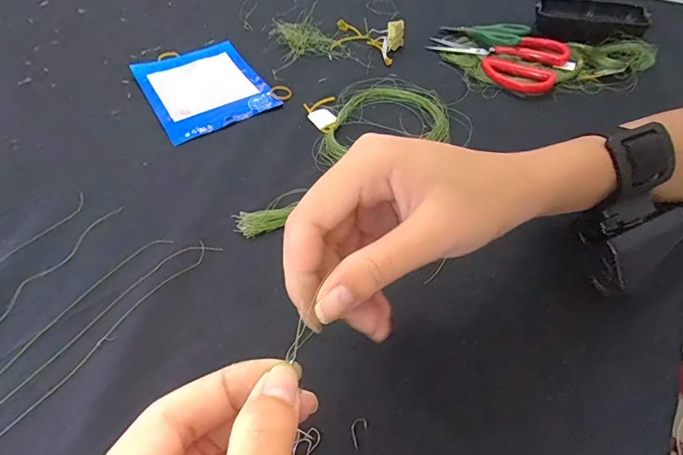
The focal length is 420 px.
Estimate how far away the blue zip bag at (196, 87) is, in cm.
39.7
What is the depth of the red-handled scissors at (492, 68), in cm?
42.0
